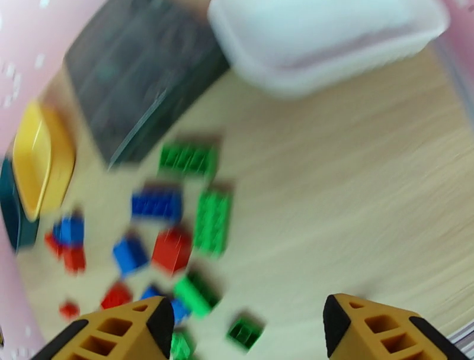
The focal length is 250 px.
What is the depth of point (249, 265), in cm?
25.8
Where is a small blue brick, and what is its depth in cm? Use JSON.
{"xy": [181, 311], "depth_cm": 24.7}
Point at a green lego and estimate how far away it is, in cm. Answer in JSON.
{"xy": [210, 238], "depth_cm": 25.1}
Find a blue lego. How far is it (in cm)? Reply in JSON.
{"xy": [130, 256], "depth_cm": 27.1}
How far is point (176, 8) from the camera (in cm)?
23.0
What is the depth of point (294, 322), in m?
0.241
